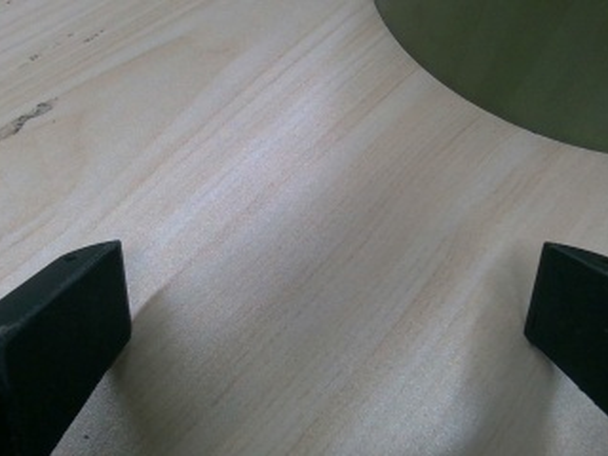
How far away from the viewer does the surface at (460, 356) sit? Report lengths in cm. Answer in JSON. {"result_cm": 10}
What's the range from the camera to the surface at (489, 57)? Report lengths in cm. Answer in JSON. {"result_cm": 12}
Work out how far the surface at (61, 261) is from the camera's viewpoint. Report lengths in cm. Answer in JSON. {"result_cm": 7}
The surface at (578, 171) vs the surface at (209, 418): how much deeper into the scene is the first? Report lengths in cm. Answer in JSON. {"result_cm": 3}
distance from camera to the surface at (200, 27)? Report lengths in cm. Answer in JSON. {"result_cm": 14}
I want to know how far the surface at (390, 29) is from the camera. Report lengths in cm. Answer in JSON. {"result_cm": 14}
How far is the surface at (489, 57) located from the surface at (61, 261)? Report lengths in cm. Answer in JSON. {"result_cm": 12}
